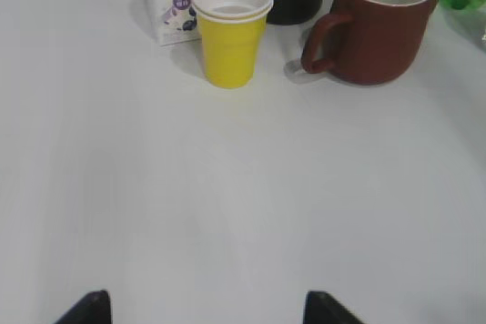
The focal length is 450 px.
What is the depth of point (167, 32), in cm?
47.5
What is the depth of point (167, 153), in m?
0.39
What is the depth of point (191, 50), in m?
0.48
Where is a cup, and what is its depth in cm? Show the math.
Pixel: (369, 38)
Edges: (307, 42), (420, 42)
Apparent size = 420 − 307 = 113 px
Actual size ≈ 10.1 cm
Distance from the camera = focal length × actual size ÷ apparent size = 450 × 10.1 ÷ 113 = 40.2 cm
